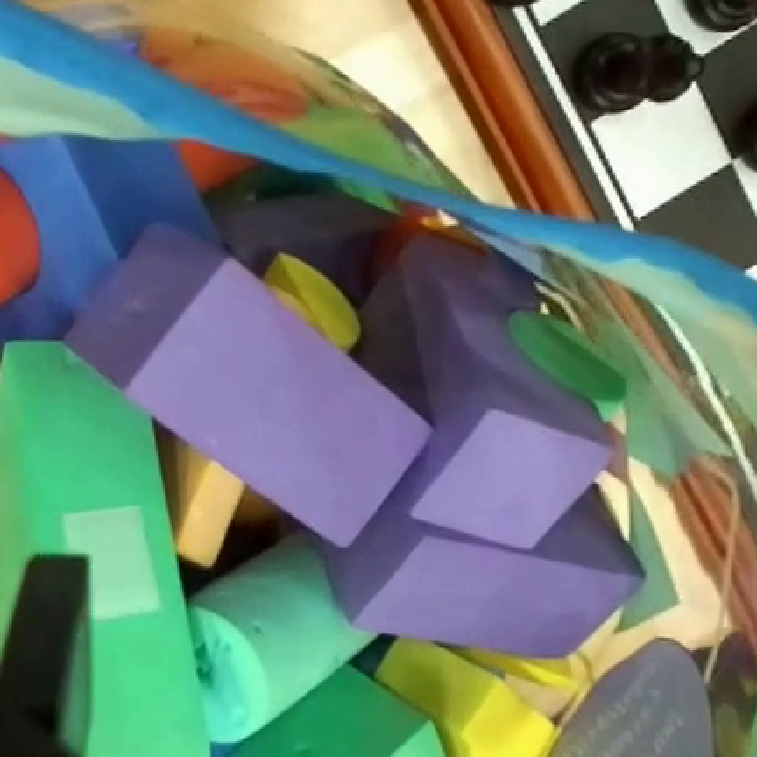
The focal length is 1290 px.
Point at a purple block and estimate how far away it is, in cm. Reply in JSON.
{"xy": [188, 335], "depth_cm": 27.1}
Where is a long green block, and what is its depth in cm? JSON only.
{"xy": [72, 466], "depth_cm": 30.0}
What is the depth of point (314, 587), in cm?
33.3
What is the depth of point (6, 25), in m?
0.191
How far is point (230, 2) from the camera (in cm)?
46.1
